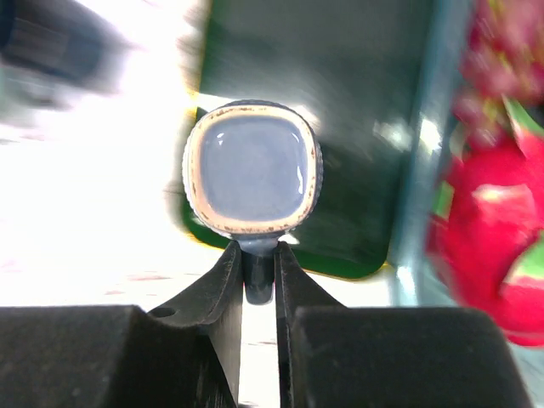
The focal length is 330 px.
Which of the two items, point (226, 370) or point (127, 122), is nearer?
point (226, 370)

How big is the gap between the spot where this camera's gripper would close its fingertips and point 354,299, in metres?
0.16

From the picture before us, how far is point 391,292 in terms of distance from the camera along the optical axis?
0.896 feet

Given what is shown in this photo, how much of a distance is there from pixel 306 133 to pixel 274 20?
19.6cm

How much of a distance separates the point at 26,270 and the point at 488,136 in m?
0.45

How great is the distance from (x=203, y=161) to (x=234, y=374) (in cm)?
6.9

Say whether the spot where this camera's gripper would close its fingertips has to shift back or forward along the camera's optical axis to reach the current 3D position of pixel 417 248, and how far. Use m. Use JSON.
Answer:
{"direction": "forward", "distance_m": 0.036}

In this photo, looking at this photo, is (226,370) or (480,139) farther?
(480,139)

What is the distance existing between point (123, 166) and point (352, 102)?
218mm

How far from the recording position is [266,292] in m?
0.13

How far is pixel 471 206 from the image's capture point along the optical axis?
182mm

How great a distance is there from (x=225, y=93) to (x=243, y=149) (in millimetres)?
187

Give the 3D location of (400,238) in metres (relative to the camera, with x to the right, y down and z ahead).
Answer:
(0.072, 0.019, 0.191)

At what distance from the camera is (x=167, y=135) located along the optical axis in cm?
30.4

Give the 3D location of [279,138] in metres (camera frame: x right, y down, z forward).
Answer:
(0.002, -0.024, 0.116)

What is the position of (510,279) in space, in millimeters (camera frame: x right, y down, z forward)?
(120, 37, 167)

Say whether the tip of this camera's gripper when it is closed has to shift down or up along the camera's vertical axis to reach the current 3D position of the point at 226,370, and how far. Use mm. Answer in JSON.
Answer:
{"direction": "down", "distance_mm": 20}

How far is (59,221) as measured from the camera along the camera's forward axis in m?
0.34

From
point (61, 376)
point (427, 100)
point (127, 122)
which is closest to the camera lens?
point (61, 376)

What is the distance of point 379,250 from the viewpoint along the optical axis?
26.6 cm

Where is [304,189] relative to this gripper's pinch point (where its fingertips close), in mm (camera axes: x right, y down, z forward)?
(17, -25, -32)

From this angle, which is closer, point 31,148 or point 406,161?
point 406,161

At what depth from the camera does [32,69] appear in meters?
0.30

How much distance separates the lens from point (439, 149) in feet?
0.57

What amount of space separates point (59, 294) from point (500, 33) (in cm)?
44.0

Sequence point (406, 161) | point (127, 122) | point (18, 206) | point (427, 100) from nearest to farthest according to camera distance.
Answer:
point (427, 100) < point (406, 161) < point (127, 122) < point (18, 206)

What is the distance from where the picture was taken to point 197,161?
117mm
